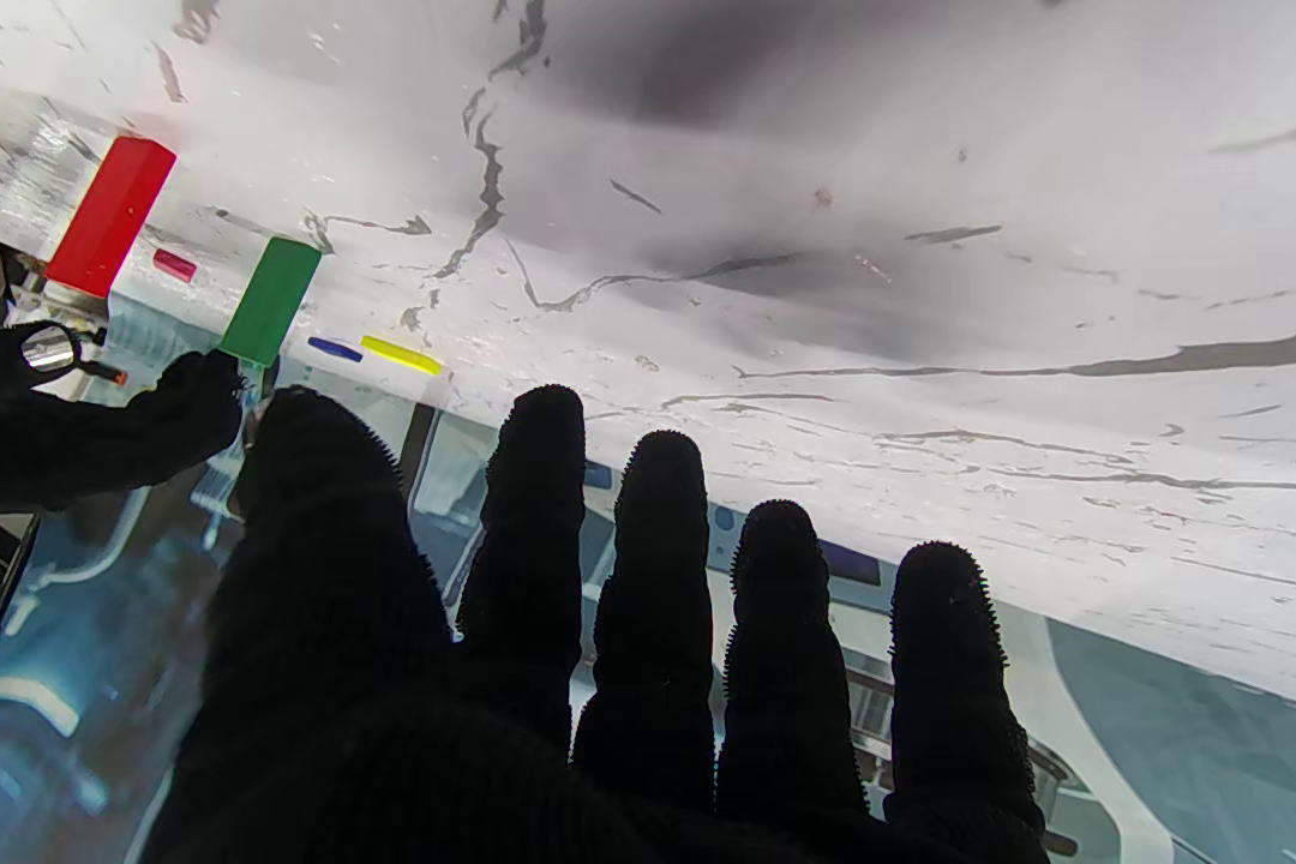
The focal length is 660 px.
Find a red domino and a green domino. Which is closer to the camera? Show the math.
Red domino: at (138, 160), depth ~ 17.0 cm
Green domino: at (288, 265), depth ~ 21.9 cm
Depths: 17.0 < 21.9
Answer: red domino
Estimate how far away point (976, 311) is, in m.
0.10
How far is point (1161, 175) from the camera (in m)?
0.06
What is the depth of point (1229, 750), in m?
0.55
